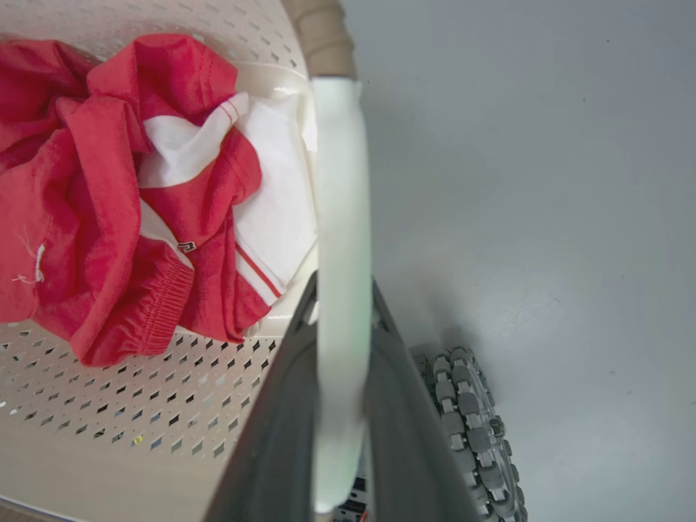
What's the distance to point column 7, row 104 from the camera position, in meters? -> 0.180
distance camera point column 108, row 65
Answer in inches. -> 7.2
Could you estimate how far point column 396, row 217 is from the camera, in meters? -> 0.398
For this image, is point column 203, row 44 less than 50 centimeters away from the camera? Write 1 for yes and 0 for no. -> 1
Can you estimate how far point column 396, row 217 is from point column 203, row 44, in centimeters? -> 25.6
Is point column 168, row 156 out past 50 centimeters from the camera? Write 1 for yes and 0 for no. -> 0
